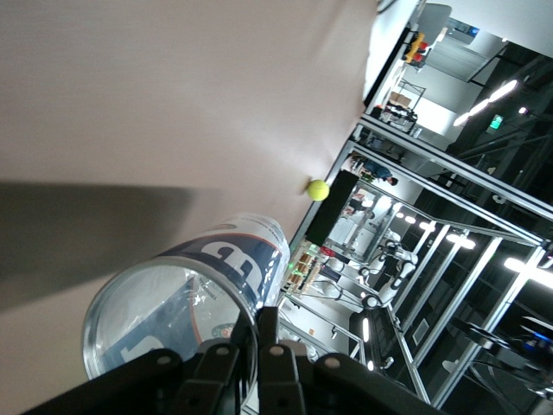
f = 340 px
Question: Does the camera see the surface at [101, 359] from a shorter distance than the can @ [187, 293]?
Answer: yes

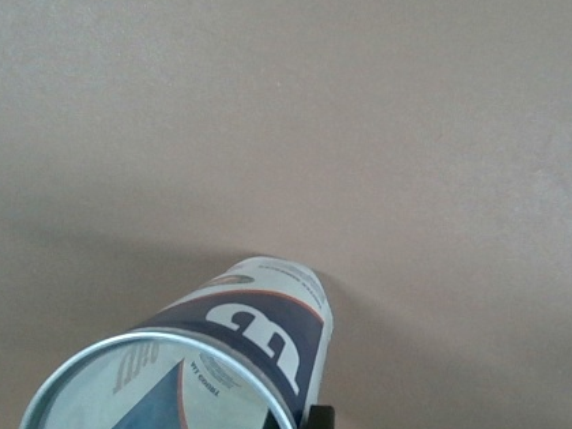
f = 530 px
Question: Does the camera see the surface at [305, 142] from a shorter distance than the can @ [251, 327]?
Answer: no

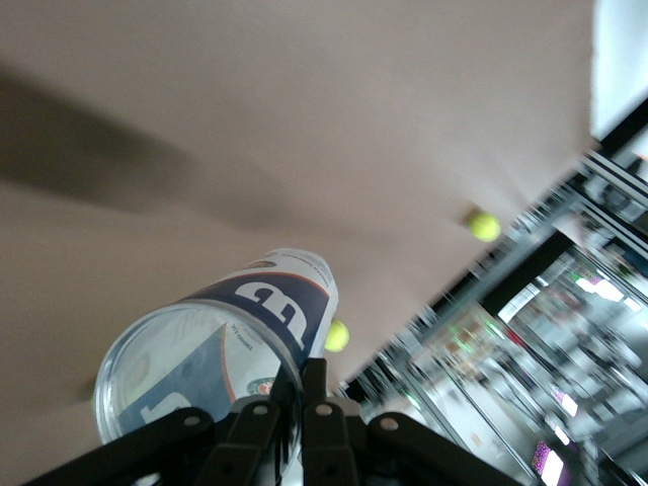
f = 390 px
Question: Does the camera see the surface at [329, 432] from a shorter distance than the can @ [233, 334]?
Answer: yes

